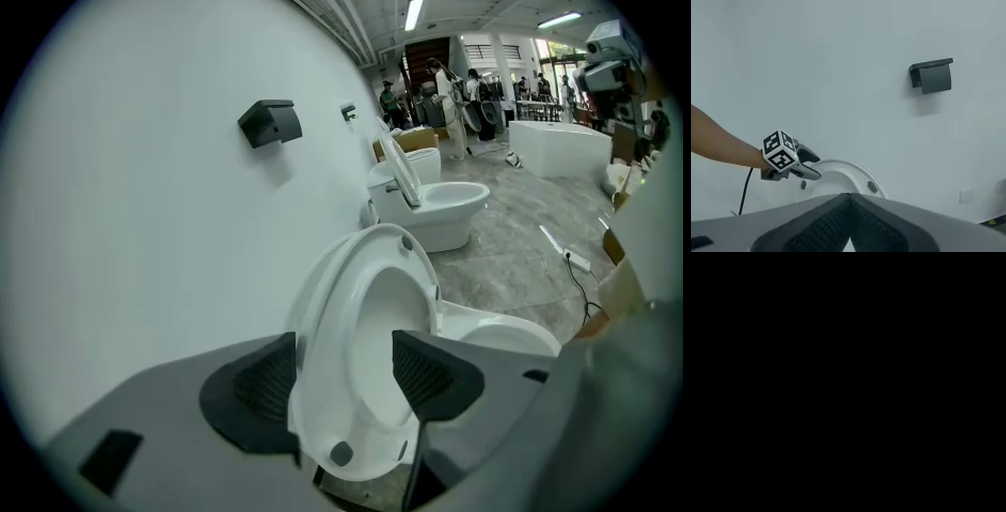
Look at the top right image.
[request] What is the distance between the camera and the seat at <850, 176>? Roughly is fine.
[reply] 0.53 m.
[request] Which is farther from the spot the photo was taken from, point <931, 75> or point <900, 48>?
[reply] Point <900, 48>.
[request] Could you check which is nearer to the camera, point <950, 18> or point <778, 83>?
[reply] Point <950, 18>.
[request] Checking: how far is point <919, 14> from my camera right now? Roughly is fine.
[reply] 0.63 m.
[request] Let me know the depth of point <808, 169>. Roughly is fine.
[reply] 0.48 m.
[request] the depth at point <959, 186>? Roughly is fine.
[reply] 0.76 m.
